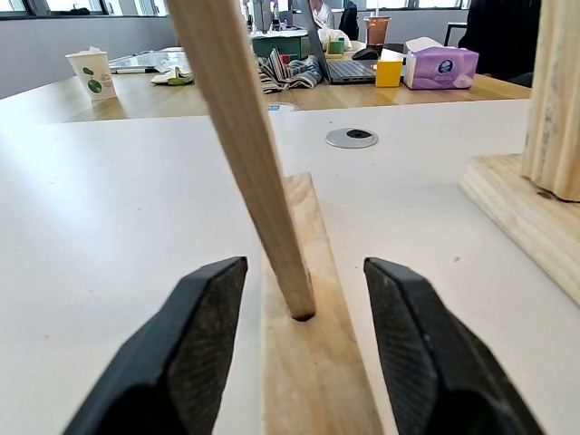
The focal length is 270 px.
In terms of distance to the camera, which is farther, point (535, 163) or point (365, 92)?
point (365, 92)

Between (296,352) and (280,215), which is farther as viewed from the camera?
(296,352)

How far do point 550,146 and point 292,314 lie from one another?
16.6cm

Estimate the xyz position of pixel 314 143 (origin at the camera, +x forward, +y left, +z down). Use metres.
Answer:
(0.293, -0.017, -0.101)

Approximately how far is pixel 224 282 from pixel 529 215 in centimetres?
16.9

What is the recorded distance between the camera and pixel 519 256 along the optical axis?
0.510 feet

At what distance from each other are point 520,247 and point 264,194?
16.7cm

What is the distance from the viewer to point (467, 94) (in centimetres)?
49.0

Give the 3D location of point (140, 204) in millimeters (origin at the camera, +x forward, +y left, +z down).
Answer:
(206, 118, -25)

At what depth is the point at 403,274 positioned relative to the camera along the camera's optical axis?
82 mm

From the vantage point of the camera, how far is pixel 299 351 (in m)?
0.098

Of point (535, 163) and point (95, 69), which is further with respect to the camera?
point (95, 69)

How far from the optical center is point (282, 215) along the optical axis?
7.2 cm

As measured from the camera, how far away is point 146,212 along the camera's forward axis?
19.7cm

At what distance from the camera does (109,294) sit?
14.2 cm

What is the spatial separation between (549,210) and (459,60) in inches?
20.26

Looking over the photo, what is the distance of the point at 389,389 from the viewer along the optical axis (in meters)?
0.082

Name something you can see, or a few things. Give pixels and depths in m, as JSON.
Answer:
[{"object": "paper cup", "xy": [93, 73], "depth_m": 0.550}]
